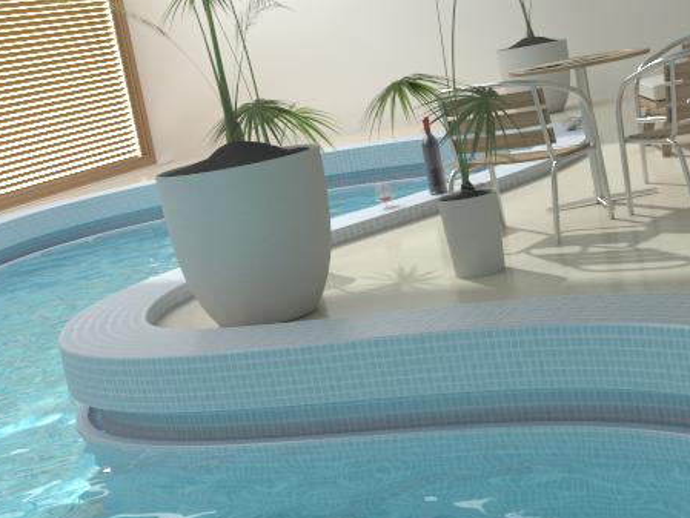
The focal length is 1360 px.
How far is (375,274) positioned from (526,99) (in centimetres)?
101

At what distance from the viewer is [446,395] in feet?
14.8

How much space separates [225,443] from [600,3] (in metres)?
9.18

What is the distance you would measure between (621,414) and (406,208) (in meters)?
3.28

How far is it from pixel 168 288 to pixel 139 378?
1366 mm

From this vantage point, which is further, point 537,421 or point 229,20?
point 229,20

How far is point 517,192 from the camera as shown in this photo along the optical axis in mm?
7667

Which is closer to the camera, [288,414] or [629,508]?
[629,508]

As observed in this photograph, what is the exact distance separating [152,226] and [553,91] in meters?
3.76

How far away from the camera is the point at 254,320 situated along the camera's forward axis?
5303 mm

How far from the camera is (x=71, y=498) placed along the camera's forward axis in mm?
4529

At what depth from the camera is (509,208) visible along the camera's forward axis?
7.15 m

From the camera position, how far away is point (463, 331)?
14.1 feet

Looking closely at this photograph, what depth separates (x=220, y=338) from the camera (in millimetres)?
4890

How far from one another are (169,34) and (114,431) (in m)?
10.3

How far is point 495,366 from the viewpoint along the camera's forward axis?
14.1 ft

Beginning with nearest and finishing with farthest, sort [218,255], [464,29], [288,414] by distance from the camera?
[288,414] → [218,255] → [464,29]

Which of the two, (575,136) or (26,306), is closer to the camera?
(26,306)

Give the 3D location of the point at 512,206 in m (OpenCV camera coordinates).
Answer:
(0.89, -0.28, 7.19)

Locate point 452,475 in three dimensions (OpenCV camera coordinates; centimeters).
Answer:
(32, 63, 400)

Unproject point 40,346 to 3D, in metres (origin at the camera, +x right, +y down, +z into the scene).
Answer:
(-1.59, 0.46, 7.28)

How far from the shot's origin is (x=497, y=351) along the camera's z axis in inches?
168

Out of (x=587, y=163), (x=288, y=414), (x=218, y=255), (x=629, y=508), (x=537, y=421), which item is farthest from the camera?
(x=587, y=163)
